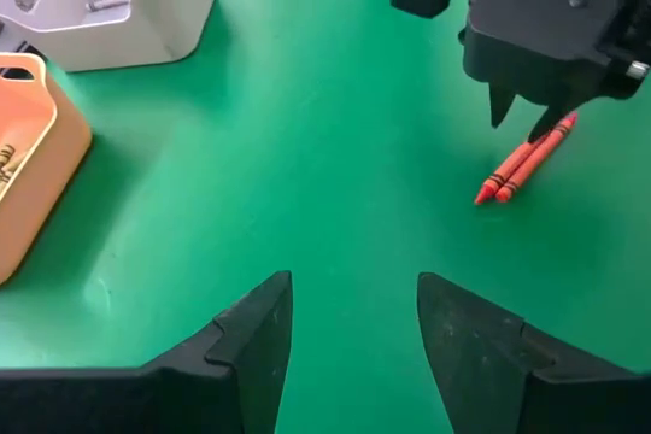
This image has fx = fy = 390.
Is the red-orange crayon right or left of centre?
right
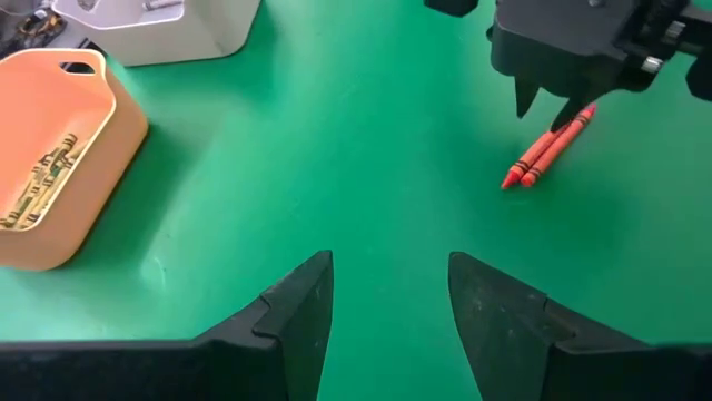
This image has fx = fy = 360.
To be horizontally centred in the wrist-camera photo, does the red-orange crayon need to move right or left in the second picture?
left
